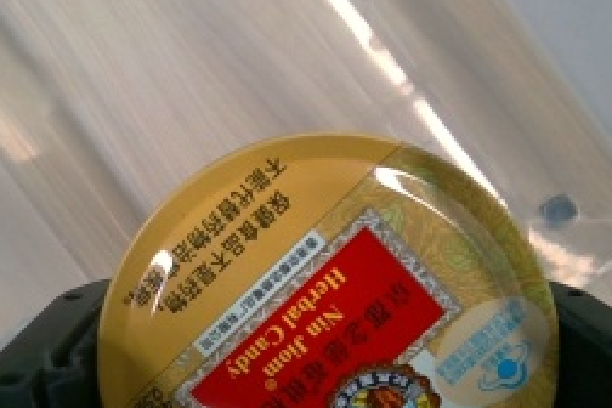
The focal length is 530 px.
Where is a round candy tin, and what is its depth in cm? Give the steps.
Location: (331, 324)
Edges: (100, 347), (554, 347)
Size in pixels = 554 - 100 = 454 px
Physical size ~ 6.4 cm
Depth = focal length * physical size / size in pixels = 530 * 6.4 / 454 = 7.5 cm
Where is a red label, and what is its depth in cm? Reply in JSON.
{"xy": [363, 309], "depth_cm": 7.2}
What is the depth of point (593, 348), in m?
0.073
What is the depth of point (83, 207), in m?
0.189
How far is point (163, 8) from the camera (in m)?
0.187
